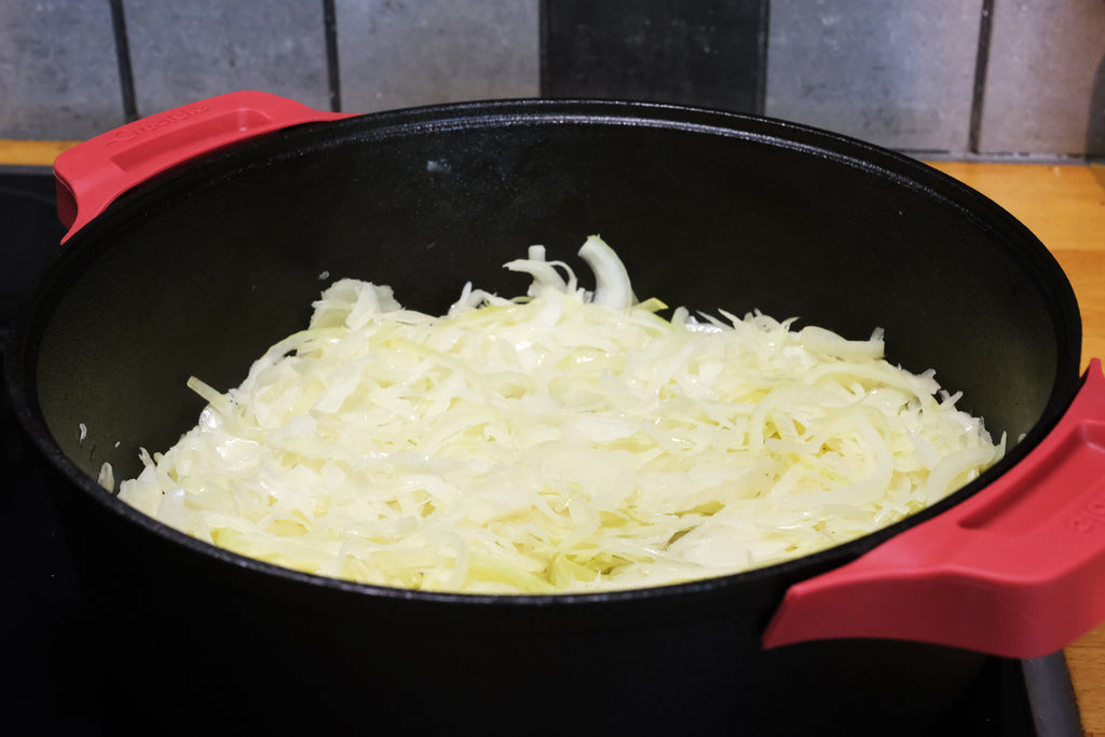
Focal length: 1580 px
Depth to the shredded cabbage, please. (in mm) Around 447 millimeters.
What's the range from the camera to the red silicone handle cover @ (165, 146) in mm? Around 481 millimeters.
The spot at pixel (699, 30) — depth in mm? Around 581 millimeters.
